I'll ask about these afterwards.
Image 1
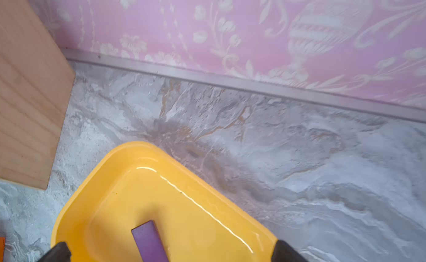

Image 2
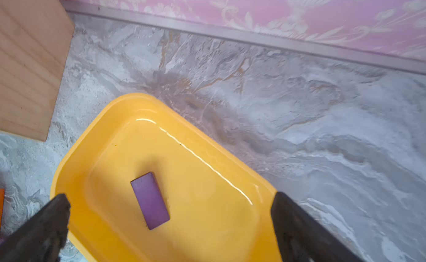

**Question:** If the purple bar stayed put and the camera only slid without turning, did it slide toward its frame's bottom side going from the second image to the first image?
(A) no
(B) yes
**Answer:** A

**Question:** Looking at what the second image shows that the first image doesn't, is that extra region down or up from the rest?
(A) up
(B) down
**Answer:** B

